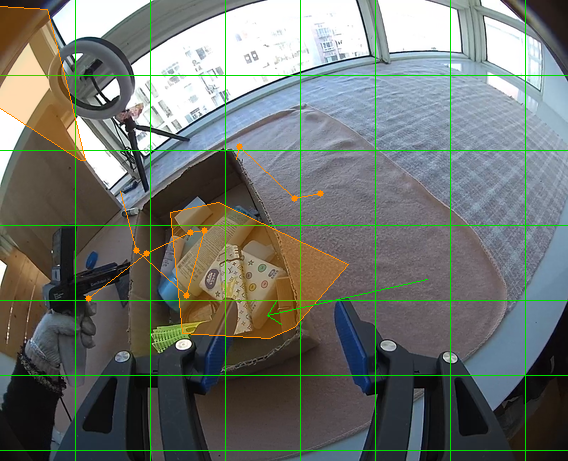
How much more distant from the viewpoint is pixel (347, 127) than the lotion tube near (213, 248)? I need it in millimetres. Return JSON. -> {"result_mm": 78}
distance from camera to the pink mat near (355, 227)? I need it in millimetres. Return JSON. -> {"result_mm": 222}
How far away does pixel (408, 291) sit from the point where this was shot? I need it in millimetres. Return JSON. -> {"result_mm": 172}
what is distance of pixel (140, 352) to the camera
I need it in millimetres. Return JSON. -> {"result_mm": 161}
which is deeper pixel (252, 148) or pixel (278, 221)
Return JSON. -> {"result": "pixel (252, 148)"}
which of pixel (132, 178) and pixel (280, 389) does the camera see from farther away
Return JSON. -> {"result": "pixel (132, 178)"}
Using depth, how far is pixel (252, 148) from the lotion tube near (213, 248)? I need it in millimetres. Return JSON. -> {"result_mm": 231}
